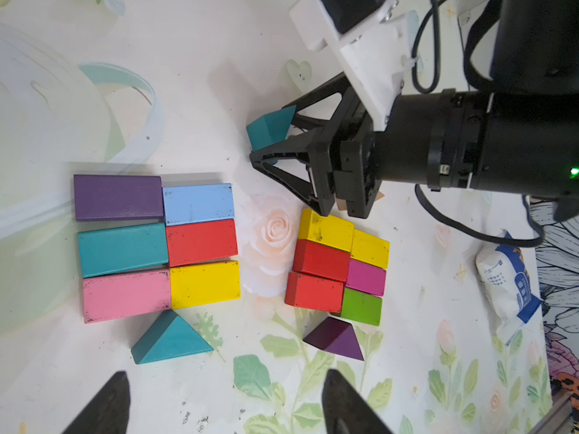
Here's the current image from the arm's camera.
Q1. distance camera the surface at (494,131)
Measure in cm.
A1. 20.1 cm.

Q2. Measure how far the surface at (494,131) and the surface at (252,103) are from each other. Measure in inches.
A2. 7.3 in.

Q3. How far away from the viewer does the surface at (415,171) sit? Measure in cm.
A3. 22.9 cm.

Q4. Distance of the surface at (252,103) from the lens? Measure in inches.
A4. 11.3 in.

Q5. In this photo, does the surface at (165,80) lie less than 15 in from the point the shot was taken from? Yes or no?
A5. Yes.

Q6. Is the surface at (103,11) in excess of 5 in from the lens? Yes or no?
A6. Yes.

